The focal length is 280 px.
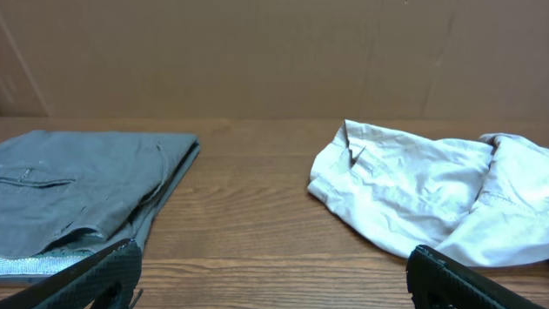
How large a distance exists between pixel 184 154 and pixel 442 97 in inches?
21.76

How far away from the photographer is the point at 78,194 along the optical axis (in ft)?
1.052

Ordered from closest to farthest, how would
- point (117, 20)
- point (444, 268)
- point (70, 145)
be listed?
point (444, 268) → point (70, 145) → point (117, 20)

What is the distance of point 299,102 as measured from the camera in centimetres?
60.5

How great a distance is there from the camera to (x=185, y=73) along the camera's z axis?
0.562 m

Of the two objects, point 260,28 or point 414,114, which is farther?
point 414,114

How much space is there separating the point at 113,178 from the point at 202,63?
295 millimetres

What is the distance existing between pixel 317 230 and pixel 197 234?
0.138 metres

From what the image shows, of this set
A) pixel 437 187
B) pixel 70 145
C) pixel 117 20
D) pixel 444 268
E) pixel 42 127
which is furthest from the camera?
pixel 42 127

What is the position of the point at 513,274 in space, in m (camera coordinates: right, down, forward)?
(0.244, 0.123, 0.282)

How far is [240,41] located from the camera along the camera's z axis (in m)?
0.532

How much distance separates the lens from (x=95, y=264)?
7.3 cm

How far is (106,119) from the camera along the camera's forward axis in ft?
1.960

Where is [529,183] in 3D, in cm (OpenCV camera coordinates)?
(30.6, 3.4, 33.3)

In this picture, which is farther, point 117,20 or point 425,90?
point 425,90

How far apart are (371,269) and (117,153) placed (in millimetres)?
357

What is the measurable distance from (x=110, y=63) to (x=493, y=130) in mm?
794

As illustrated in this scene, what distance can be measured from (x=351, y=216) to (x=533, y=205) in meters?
0.199

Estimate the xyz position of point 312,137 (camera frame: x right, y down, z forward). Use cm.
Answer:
(7.4, -3.3, 54.4)

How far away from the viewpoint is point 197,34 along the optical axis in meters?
0.523

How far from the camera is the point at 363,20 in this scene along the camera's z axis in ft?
1.710

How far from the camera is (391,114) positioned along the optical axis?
63.1 centimetres

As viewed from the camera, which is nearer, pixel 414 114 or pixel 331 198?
pixel 331 198
